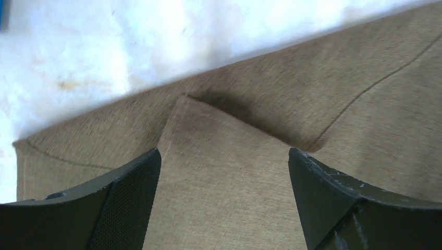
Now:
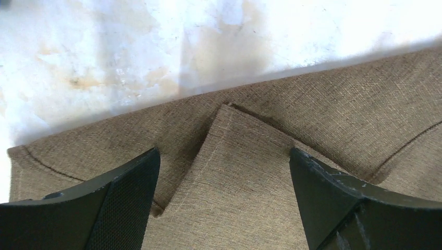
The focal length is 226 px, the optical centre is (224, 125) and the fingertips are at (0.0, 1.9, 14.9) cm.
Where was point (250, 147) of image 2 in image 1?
[206, 130]
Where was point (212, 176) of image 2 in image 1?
[177, 158]
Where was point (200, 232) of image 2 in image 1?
[178, 207]
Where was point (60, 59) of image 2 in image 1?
[48, 67]
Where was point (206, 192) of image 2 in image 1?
[173, 170]
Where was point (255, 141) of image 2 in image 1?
[209, 124]
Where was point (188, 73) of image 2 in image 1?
[149, 69]
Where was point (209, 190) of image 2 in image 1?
[175, 169]
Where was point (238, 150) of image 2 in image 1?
[195, 133]
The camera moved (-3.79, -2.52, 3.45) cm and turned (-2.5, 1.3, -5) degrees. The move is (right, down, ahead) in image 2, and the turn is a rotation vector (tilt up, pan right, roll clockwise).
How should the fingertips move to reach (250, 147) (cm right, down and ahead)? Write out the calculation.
Match in image 1: (206, 130)
Lens distortion: small
Corrected for the turn = (206, 130) rotated by (2.5, -1.3, 5) degrees = (201, 118)
Parallax in x = 201 - 250 = -49 px
Pixels from centre = 201 - 224 = -23 px
Depth = (focal length * move right - pixels from centre * move ahead) / parallax = (226 * (-3.79) - (-23) * 3.45) / (-49) = (-856.54 - (-79.35)) / (-49) = -777.19 / (-49) = 15.9 cm
Right of the camera = (x - centre x) * depth / focal length = (250 - 224) * 15.9 / 226 = 1.8 cm
Down from the camera = (y - centre y) * depth / focal length = (147 - 125) * 15.9 / 226 = 1.5 cm
From the fingertips = (right, down, depth) - fingertips = (1.8, 1.5, 15.9) - (0.0, 1.9, 14.9) = (1.8, -0.4, 1.0) cm
Between the fingers? maybe
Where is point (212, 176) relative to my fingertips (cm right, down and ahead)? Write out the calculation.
Match in image 1: (177, 158)
Lens distortion: small
Corrected for the turn = (177, 158) rotated by (2.5, -1.3, 5) degrees = (170, 144)
Parallax in x = 170 - 212 = -42 px
Pixels from centre = 170 - 224 = -54 px
Depth = (focal length * move right - pixels from centre * move ahead) / parallax = (226 * (-3.79) - (-54) * 3.45) / (-42) = (-856.54 - (-186.3)) / (-42) = -670.24 / (-42) = 16.0 cm
Right of the camera = (x - centre x) * depth / focal length = (212 - 224) * 16.0 / 226 = -0.8 cm
Down from the camera = (y - centre y) * depth / focal length = (176 - 125) * 16.0 / 226 = 3.6 cm
From the fingertips = (right, down, depth) - fingertips = (-0.8, 3.6, 16.0) - (0.0, 1.9, 14.9) = (-0.8, 1.7, 1.1) cm
Between the fingers? no
